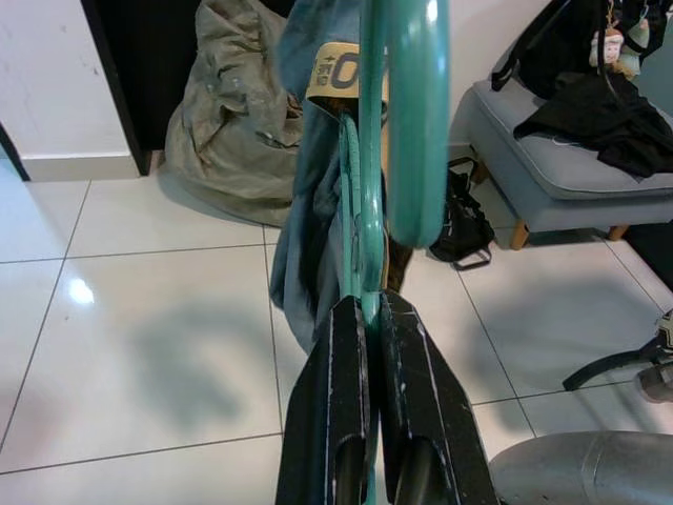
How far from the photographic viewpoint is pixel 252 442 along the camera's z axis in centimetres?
85.5

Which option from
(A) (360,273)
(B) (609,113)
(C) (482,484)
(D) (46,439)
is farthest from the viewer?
(B) (609,113)

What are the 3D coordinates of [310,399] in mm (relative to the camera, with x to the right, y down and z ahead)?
(-6, 26, 72)

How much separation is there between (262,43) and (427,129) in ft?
3.58

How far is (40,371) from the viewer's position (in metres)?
0.89

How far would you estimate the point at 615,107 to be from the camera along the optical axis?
3.365 ft

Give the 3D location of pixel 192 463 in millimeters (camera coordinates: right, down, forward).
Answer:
(-303, 423, 820)

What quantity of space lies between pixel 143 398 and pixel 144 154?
2.382 feet

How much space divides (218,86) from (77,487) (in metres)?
0.89

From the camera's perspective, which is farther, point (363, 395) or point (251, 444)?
point (251, 444)

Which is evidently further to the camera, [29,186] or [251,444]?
[29,186]

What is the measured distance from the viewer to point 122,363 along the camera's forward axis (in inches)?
36.16

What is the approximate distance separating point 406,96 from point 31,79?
1291 mm

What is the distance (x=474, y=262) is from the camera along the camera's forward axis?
1269 mm

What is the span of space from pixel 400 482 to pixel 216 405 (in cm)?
92.3

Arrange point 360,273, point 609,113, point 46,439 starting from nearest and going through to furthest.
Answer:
point 360,273, point 46,439, point 609,113

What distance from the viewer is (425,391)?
7.1 cm

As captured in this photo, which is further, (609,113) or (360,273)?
(609,113)

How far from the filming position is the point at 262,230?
3.929ft

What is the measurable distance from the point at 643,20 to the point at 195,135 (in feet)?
3.86

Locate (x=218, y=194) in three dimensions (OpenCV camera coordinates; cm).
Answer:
(-34.2, -14.0, 112.2)

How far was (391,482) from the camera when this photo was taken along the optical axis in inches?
2.61

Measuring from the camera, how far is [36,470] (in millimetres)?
792
